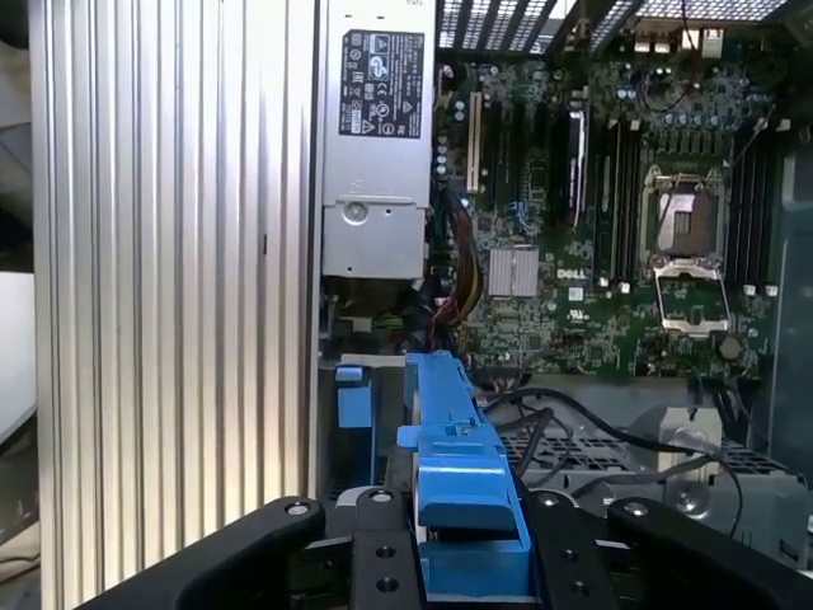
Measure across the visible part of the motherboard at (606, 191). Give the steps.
Physical size ≈ 28.8 cm
Opposite edges: (604, 374), (608, 61)
Apparent size = √((608 − 604)² + (374 − 61)²) = 313 px
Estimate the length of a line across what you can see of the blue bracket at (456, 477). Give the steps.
Physical size ≈ 2.0 cm
Opposite edges: (416, 485), (509, 467)
Apparent size = √((509 − 416)² + (485 − 467)²) = 95 px
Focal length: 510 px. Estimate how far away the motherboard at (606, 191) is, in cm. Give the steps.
Depth = focal length × physical size / apparent size = 510 × 28.8 / 313 = 46.9 cm
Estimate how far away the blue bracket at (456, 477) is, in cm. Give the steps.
Depth = focal length × physical size / apparent size = 510 × 2.0 / 95 = 10.7 cm
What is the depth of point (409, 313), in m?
0.426
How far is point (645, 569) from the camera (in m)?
0.103
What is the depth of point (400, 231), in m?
0.319
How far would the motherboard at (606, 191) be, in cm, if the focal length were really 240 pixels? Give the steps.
Depth = focal length × physical size / apparent size = 240 × 28.8 / 313 = 22.1 cm
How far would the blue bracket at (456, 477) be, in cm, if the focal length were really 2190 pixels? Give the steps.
Depth = focal length × physical size / apparent size = 2190 × 2.0 / 95 = 46.1 cm
